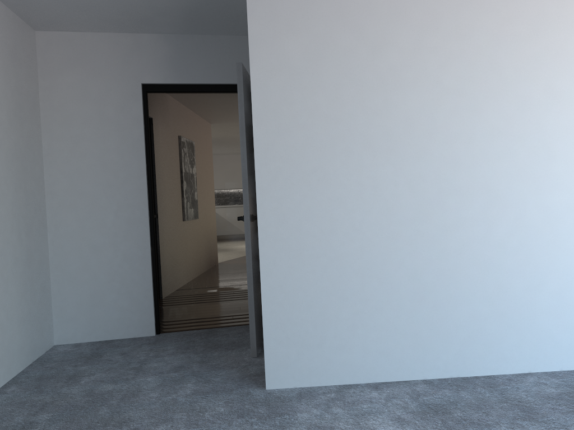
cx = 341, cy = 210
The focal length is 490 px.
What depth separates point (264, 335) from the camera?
9.23 feet

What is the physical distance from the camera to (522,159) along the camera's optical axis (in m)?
2.87

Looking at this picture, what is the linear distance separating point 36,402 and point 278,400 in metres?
1.39

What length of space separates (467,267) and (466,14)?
1.46m

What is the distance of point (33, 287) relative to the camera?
142 inches

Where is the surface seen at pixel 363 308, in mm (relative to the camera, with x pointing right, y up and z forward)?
(128, -566, 2839)

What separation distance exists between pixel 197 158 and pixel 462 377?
19.4 ft

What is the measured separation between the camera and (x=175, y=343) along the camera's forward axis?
3.84m

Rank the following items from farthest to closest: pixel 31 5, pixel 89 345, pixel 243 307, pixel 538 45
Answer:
1. pixel 243 307
2. pixel 89 345
3. pixel 31 5
4. pixel 538 45

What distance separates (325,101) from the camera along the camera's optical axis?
9.19 ft

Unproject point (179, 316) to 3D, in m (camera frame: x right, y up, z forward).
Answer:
(-1.58, -1.03, 4.79)

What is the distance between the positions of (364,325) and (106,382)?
5.43 ft

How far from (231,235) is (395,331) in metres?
12.0

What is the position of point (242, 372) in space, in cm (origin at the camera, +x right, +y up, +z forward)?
(-62, -103, 312)

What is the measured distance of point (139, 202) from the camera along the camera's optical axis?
4065mm

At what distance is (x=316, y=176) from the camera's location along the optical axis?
2808 mm

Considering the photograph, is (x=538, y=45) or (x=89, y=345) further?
(x=89, y=345)

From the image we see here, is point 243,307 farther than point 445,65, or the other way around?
point 243,307

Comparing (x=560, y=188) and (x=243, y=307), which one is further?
(x=243, y=307)

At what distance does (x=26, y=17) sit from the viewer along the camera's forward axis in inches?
142

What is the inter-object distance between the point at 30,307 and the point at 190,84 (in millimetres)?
2097

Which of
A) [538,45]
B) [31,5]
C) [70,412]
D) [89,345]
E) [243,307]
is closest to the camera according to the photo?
[70,412]

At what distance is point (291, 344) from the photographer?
2.82 m
